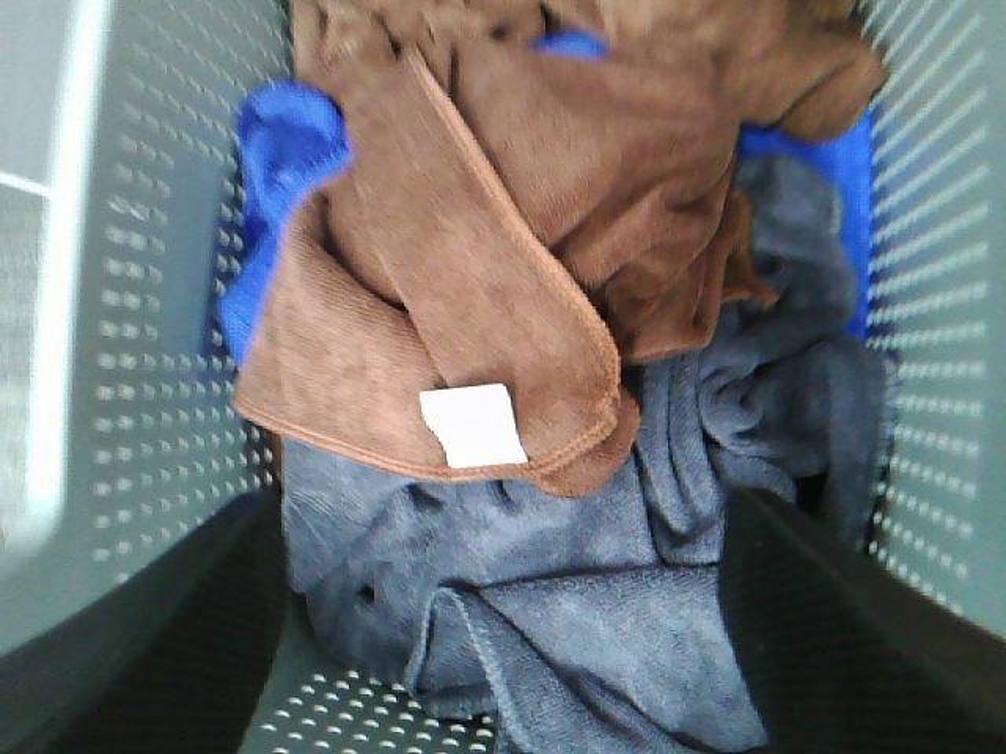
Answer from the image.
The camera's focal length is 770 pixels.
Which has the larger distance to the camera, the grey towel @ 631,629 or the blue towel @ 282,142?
the blue towel

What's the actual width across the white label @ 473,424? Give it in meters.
0.03 m

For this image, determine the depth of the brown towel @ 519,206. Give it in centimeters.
24 cm

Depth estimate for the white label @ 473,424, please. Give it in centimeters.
25 cm

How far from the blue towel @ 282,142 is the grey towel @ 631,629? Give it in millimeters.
228 mm

